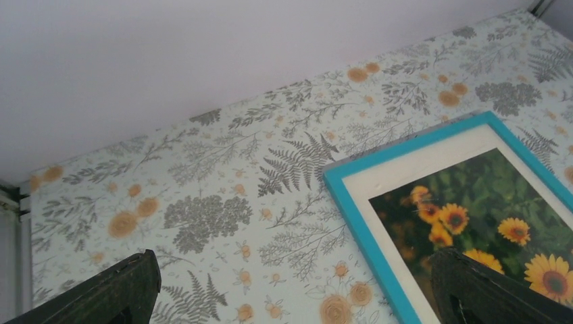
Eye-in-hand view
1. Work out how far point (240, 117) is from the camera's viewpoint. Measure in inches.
20.9 in
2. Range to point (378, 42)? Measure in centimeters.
59.1 cm
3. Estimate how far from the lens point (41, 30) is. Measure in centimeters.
32.3 cm
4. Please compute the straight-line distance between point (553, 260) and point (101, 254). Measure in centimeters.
62.9 cm
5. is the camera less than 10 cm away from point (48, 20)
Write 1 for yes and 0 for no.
0
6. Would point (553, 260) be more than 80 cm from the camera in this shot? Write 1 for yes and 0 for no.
0
